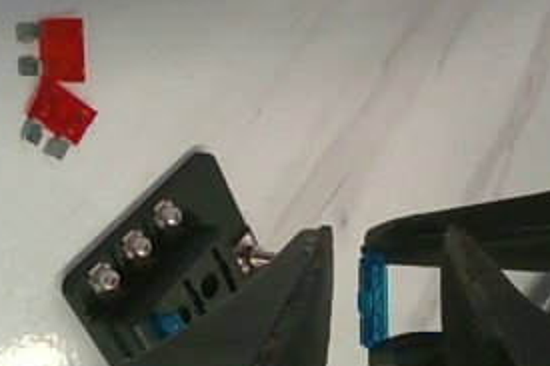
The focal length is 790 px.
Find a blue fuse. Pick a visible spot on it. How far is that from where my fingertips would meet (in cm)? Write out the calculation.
Where the fingertips would meet: at (352, 237), depth ≈ 15.0 cm
Blue fuse: at (375, 291), depth ≈ 15.8 cm
Ahead = object depth − fingertip depth = 15.8 − 15.0 = 0.8 cm
Right of the fingertips ≈ 0.4 cm
Down from the fingertips ≈ 1.2 cm
Straight-line distance = √(ahead² + right² + down²) = √(0.8² + 0.4² + 1.2²) = 1.5 cm
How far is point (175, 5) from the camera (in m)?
0.27
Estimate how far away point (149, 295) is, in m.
0.24
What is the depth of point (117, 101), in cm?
24.6
